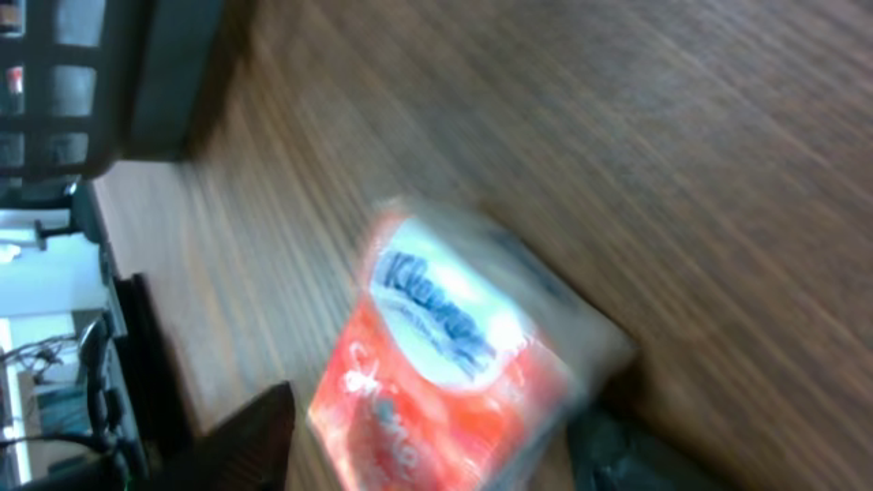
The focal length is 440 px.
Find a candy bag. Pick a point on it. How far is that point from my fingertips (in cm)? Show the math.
Where the fingertips would meet: at (431, 406), depth ≈ 9.5 cm
Candy bag: at (478, 349), depth ≈ 8.3 cm
Ahead = object depth - fingertip depth = 8.3 - 9.5 = -1.2 cm
Right of the fingertips ≈ 0.9 cm
Down from the fingertips ≈ -1.5 cm
Distance = sqrt(ahead^2 + right^2 + down^2) = sqrt((-1.2)^2 + 0.9^2 + (-1.5)^2) = 2.1 cm
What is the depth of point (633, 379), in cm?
8.9
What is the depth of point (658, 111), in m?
0.084
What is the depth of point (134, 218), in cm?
30.8
